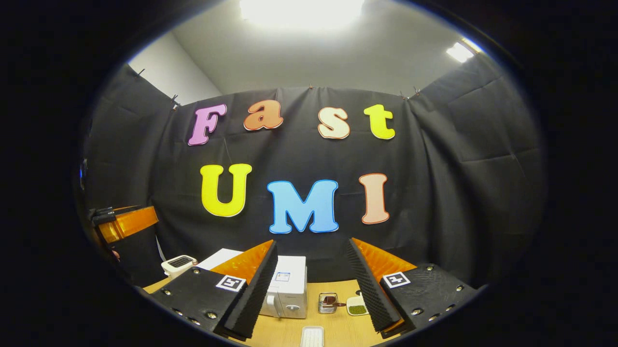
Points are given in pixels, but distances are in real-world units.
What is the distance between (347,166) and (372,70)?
192.4 cm

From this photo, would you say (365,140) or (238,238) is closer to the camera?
(238,238)

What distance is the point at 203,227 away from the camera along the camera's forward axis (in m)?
0.675

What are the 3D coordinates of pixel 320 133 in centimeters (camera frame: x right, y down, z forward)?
(6.2, -27.5, 84.3)

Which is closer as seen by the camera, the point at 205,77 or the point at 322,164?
the point at 322,164

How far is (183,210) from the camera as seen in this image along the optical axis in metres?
0.663

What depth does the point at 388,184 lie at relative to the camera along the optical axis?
804 mm

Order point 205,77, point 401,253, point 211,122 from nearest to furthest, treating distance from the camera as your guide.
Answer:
1. point 401,253
2. point 211,122
3. point 205,77

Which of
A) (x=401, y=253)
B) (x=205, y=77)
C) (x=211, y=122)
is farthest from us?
(x=205, y=77)

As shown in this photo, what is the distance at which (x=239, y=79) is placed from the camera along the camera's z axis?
170.5 centimetres

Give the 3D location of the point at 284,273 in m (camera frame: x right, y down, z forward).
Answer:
(-0.094, 0.408, 0.464)

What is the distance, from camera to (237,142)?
0.792m

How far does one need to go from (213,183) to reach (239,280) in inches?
32.20

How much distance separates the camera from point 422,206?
2.365ft

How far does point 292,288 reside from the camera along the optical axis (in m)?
0.362

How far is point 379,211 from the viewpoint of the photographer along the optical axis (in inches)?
30.32

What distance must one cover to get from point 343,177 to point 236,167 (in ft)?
1.885

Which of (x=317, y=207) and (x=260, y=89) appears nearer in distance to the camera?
(x=317, y=207)

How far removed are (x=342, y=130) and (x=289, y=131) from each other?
1.006 feet

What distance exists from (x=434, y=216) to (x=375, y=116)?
2.641 ft

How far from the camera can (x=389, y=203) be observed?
78.1cm

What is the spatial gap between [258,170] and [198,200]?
0.413 metres

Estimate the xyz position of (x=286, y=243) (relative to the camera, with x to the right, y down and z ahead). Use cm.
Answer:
(-11.9, 38.9, 72.1)
